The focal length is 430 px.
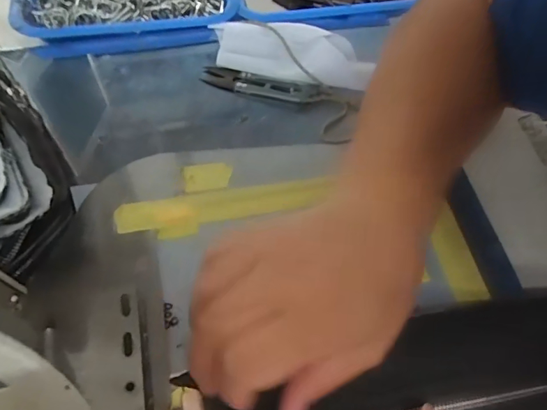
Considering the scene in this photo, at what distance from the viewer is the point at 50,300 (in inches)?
11.05

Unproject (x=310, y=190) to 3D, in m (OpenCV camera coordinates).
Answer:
(0.030, -0.012, 0.347)

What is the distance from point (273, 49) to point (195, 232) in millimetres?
196

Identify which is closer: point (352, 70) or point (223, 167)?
point (223, 167)

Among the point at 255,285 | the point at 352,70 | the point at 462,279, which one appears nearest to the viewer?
the point at 255,285

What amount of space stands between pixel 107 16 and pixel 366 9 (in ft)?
0.869

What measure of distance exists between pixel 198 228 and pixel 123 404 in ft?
0.417

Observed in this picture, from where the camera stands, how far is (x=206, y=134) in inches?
14.76

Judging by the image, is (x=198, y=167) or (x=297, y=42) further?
(x=297, y=42)

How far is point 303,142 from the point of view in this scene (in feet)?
1.210

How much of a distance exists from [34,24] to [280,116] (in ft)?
0.837

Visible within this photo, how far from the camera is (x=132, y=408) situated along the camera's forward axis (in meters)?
0.252

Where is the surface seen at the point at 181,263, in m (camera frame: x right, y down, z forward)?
(-0.067, 0.043, 0.312)

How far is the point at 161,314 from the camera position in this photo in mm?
294

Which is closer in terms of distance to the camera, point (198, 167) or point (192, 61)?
point (198, 167)

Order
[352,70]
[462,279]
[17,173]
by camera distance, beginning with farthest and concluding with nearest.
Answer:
1. [352,70]
2. [462,279]
3. [17,173]

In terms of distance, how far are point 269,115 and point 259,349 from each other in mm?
240

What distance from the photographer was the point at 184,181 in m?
0.345

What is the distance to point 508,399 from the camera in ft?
0.904

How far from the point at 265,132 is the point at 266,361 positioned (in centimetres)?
22.7

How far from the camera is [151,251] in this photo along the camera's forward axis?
0.314 metres

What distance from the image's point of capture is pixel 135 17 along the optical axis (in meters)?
0.440

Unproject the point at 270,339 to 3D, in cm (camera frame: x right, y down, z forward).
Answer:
(-0.1, 6.1, 19.6)
